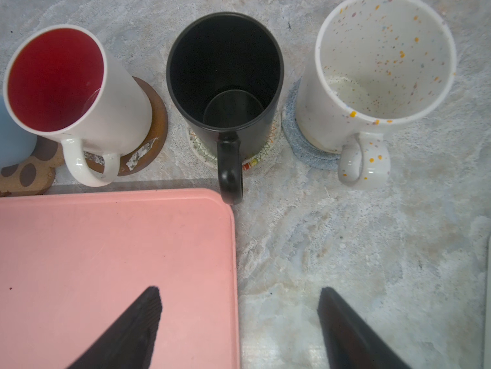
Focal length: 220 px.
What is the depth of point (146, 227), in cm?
24.2
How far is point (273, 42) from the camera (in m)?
0.150
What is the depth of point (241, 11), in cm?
27.8
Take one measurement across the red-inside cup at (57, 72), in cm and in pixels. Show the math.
Real span ≈ 8.6 cm
Endpoints: (29, 127), (80, 30)
Span in pixels = √((80 - 29)² + (127 - 30)²) = 110 px
